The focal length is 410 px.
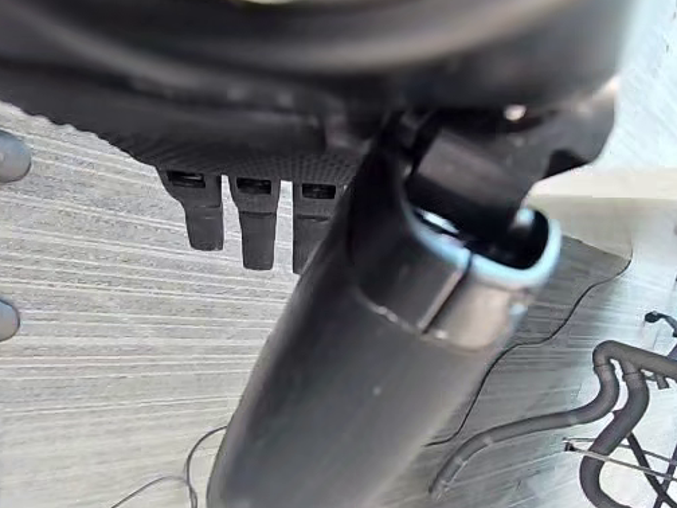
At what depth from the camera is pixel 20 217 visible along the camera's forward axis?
55.7 cm

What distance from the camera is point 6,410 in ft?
1.858

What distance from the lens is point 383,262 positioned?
0.165 feet

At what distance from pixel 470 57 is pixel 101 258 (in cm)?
67.6

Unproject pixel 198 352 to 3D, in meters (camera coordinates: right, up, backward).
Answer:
(-0.249, -0.174, -0.709)

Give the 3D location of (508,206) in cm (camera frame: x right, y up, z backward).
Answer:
(2.2, 0.6, -5.4)

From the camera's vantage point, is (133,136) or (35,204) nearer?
(133,136)

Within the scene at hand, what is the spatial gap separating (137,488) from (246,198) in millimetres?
750

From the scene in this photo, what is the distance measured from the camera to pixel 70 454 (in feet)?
2.021

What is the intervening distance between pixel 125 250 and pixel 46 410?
266mm

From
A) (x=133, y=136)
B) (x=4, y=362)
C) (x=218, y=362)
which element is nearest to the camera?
(x=133, y=136)

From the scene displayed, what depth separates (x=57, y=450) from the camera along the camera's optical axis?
605 millimetres

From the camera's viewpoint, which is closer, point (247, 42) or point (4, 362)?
point (247, 42)

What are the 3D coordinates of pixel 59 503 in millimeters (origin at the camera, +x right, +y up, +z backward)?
(-440, -393, -614)

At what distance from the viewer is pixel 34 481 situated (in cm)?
59.3

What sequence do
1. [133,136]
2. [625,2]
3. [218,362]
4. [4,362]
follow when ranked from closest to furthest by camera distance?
[625,2] → [133,136] → [4,362] → [218,362]

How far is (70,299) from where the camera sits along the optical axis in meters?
0.595

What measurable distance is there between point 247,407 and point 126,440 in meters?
0.739

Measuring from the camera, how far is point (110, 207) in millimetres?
609

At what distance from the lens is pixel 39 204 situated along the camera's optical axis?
0.566 m

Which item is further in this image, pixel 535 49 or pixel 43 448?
pixel 43 448

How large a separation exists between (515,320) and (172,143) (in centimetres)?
6.1

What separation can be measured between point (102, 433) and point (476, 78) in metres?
0.774
